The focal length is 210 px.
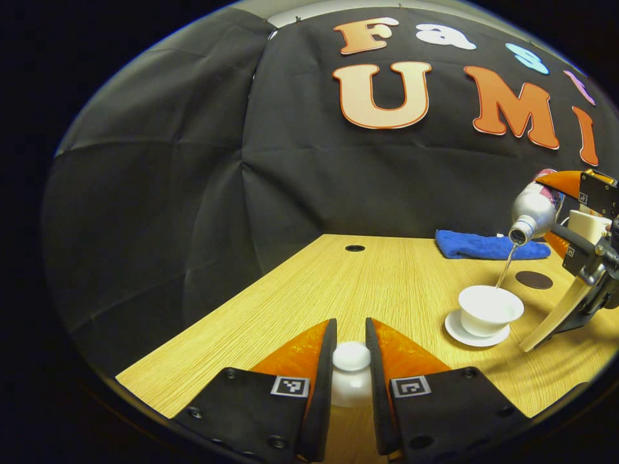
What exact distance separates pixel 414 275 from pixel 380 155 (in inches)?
15.93

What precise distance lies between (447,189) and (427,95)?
34.2 centimetres

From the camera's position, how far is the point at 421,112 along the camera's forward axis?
0.45 meters

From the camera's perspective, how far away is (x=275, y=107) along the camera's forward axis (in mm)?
581

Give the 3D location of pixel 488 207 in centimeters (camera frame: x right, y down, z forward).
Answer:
(54.0, -9.4, 45.4)

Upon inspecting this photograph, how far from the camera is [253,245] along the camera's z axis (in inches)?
28.96

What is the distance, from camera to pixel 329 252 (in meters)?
0.54

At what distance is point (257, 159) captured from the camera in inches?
25.27

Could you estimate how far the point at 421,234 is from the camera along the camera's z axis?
1.904ft

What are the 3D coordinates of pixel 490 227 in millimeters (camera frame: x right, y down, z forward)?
(565, -22, 469)

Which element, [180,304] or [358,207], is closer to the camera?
[180,304]

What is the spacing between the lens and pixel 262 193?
669 millimetres

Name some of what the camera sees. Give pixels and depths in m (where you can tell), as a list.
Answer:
- blue cloth (488, 245): 0.384 m
- white saucer (457, 332): 0.170 m
- white teacup lid (351, 371): 0.081 m
- dark round coaster (533, 280)
- wooden table (333, 283): 0.374 m

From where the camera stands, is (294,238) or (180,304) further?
(294,238)

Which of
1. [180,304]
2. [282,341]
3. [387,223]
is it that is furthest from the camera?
[387,223]

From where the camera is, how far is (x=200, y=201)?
51.8 centimetres

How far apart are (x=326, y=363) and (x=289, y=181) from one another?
0.63 m

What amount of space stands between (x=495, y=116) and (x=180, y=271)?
1022 mm
